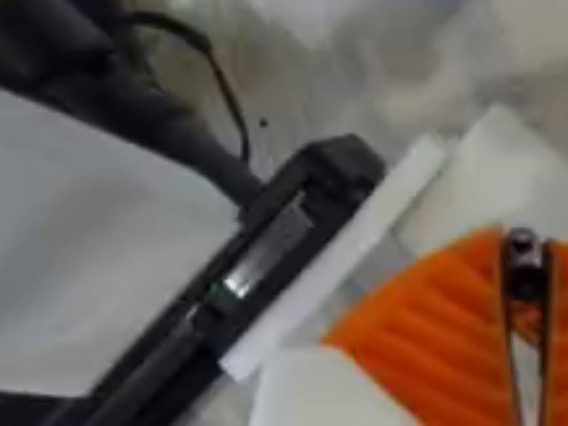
Question: Is the spot at (x=401, y=280) located more distant from the camera compared to the spot at (x=187, y=53)? Yes or no?
Answer: no

Question: Distance of the spot at (x=456, y=192) relative to the spot at (x=145, y=354) in cm? Reply in plain English.
Answer: The 3D distance between the spot at (x=145, y=354) and the spot at (x=456, y=192) comes to 8.1 cm.

Question: At what distance from the camera does the spot at (x=64, y=82) appear in cm? Reply in plain English.
Answer: The spot at (x=64, y=82) appears at a camera distance of 24.8 cm.

Question: Measure the straight-line distance from the spot at (x=367, y=401) to the spot at (x=187, y=53). I need it in cm. Reply in plain English.
Answer: The distance from the spot at (x=367, y=401) to the spot at (x=187, y=53) is 31.3 cm.

Question: please estimate depth for the spot at (x=367, y=401)
I need it in cm. Reply in plain English.
Answer: The depth at the spot at (x=367, y=401) is 13.1 cm.

Question: How far into the scene is the spot at (x=302, y=377), counting from the camera in cm? Reply in plain English.
Answer: Measured from the camera, the spot at (x=302, y=377) is 13.7 cm away.

Question: For this image, determine the depth of the spot at (x=145, y=354). I need it in cm. Reply in plain English.
Answer: The estimated depth of the spot at (x=145, y=354) from the camera is 23.3 cm.

Question: What distance is the spot at (x=456, y=192) from the camera at in cm? Reply in plain English.
Answer: The distance from the camera to the spot at (x=456, y=192) is 21.3 cm.

